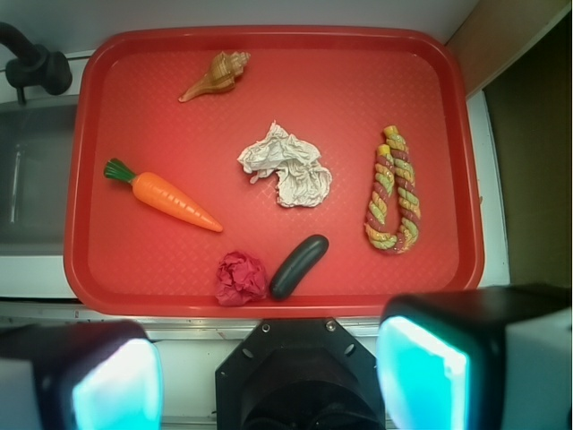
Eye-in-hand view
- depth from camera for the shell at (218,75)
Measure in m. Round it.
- around 0.29 m
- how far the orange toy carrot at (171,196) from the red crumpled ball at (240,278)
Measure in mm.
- around 102 mm
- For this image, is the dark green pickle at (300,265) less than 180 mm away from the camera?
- no
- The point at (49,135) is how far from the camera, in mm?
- around 308 mm
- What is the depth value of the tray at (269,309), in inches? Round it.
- around 10 in
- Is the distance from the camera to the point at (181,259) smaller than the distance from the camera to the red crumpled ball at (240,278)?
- no
